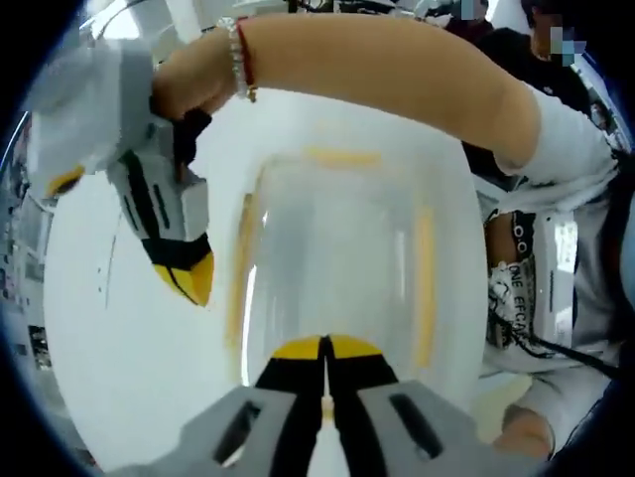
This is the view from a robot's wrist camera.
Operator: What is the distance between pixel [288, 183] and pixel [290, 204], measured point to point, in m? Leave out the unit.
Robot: 0.027
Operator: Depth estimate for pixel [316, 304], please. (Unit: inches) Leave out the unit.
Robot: 8.3
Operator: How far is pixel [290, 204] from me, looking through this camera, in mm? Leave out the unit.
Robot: 235
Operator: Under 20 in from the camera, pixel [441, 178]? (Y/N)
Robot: Y
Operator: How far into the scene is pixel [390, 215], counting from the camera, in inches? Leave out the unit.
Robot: 9.1
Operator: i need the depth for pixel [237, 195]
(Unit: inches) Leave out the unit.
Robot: 9.4
